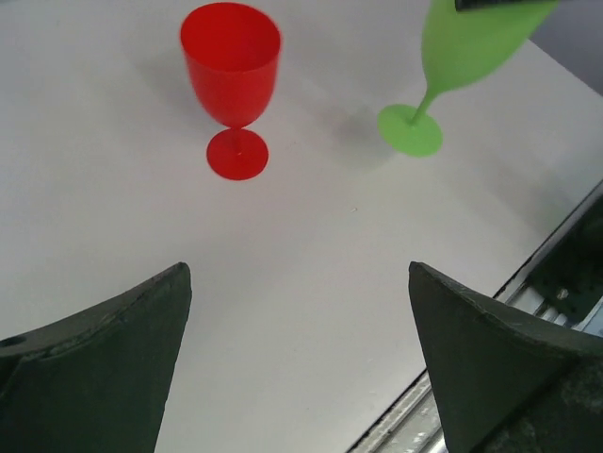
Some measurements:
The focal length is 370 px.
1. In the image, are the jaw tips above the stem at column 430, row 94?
no
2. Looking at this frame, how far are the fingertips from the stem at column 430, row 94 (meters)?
0.272
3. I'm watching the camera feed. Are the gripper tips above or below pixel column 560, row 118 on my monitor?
below
